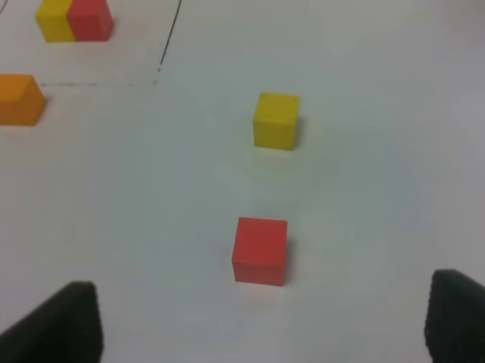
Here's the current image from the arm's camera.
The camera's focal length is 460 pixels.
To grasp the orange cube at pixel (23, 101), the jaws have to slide left.
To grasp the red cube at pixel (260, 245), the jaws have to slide right.
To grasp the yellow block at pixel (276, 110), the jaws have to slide right.
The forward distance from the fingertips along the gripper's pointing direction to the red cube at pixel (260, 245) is eight inches.
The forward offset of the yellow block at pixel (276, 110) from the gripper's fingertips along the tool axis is thirteen inches.
